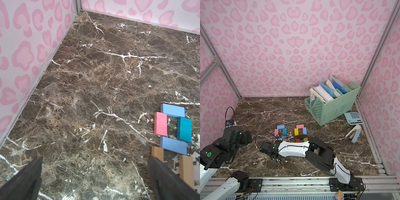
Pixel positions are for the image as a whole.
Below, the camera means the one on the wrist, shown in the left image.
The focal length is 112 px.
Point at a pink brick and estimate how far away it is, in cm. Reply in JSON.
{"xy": [160, 123], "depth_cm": 31.4}
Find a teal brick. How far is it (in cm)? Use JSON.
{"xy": [184, 129], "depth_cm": 30.7}
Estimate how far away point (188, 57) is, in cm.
41.5
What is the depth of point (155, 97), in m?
0.359
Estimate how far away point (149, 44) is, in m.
0.443
